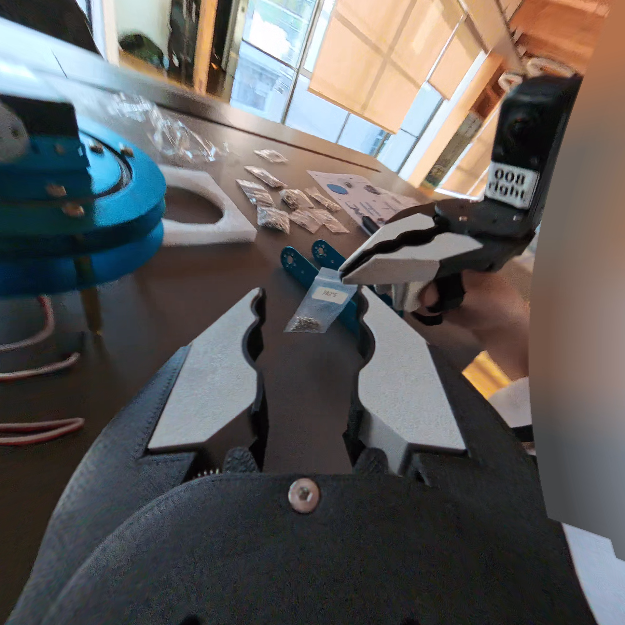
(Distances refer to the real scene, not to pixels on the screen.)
| line length the spot at pixel column 108, row 121 to the spot at pixel column 95, row 406 | 36.6 cm |
| the spot at pixel column 108, row 121 distance to camera | 31.8 cm |
| distance from camera to the spot at pixel column 377, row 202 | 55.0 cm |
| the spot at pixel column 152, row 99 distance from lens | 44.2 cm |
| camera-to-spot at pixel column 220, row 209 distance | 29.2 cm |
